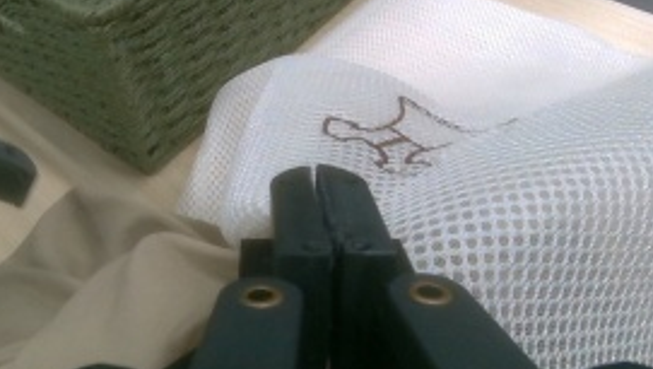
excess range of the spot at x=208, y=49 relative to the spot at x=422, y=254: 20 cm
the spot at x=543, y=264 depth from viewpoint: 13 cm
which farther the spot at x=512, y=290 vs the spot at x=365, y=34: the spot at x=365, y=34
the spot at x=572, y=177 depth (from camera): 14 cm
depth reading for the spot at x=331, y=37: 41 cm
